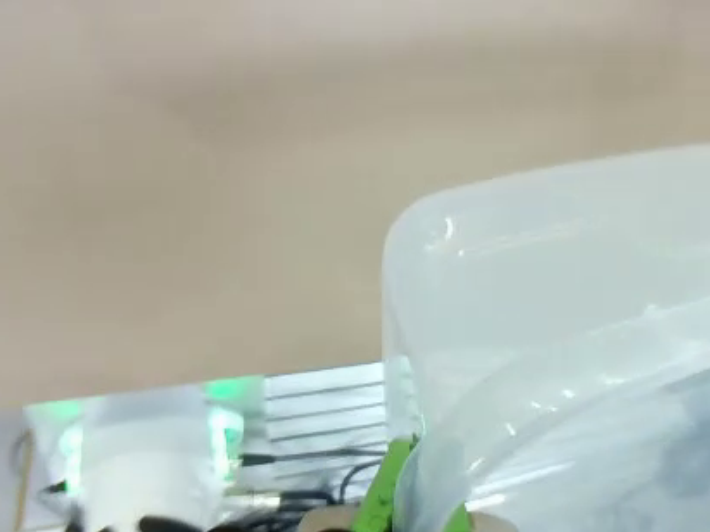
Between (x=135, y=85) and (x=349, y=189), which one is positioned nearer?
(x=135, y=85)

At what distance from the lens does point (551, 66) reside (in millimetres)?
374

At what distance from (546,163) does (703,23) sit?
163mm

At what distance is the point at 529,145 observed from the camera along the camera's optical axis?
397mm

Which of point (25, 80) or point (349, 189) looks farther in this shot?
point (349, 189)

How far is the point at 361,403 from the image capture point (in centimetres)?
66.1

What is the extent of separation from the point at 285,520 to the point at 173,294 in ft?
1.35

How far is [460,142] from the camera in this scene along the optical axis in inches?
15.20

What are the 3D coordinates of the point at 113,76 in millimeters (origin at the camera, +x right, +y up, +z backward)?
(-133, 106, -319)

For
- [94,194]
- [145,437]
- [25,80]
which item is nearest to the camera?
[25,80]

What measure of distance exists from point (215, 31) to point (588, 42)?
231 mm

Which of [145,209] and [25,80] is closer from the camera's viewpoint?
[25,80]

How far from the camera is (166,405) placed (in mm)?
551

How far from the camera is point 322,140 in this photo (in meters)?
0.36

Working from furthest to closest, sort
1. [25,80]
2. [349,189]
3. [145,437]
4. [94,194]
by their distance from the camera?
1. [145,437]
2. [349,189]
3. [94,194]
4. [25,80]

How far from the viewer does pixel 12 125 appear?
315 millimetres

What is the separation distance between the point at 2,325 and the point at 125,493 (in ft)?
0.59

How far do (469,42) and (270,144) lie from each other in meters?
0.13

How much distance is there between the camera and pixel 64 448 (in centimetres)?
55.4

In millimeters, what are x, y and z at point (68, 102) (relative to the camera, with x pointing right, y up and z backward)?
(-160, 94, -319)

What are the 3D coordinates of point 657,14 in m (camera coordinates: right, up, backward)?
(0.202, 0.176, -0.369)

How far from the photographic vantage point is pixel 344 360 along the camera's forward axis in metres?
0.45

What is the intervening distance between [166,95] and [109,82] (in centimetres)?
3.4
